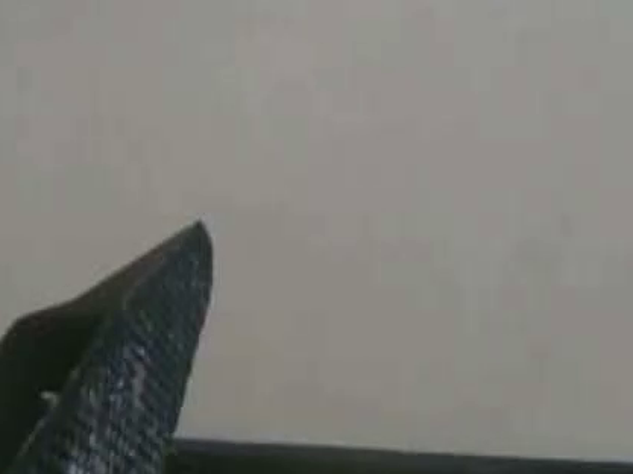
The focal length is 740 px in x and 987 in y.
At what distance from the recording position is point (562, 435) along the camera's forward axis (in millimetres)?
534

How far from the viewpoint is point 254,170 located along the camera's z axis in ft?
1.60

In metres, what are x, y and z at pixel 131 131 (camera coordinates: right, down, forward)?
(-0.112, -0.050, 0.492)

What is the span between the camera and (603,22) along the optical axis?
0.41 metres

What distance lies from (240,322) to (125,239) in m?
0.09

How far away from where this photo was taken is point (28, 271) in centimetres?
54.7

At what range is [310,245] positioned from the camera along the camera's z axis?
0.50 metres

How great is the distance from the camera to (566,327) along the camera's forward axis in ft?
1.62

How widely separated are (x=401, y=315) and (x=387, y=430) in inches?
3.15

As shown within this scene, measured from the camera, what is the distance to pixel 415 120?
455 mm

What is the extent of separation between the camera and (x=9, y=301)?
55.9 cm

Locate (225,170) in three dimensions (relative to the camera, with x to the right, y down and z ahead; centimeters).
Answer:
(-5.5, -3.2, 49.2)

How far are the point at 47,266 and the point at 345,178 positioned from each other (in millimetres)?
213

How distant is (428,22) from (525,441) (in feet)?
0.84

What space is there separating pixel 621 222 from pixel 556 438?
5.71 inches

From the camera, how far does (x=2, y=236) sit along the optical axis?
538 millimetres

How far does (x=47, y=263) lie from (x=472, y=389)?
0.988ft

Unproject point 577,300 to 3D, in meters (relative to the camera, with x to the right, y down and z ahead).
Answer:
(0.180, 0.033, 0.485)
